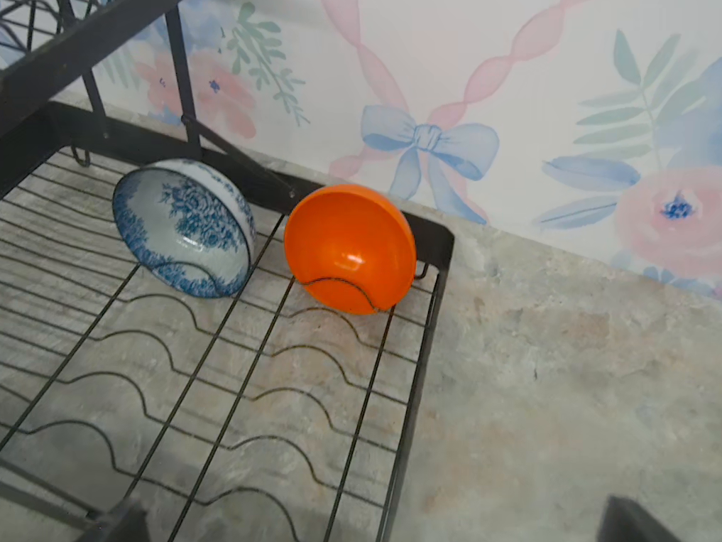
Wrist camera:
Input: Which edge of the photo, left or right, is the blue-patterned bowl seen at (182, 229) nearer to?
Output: Left
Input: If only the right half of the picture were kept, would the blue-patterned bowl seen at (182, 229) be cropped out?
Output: Yes
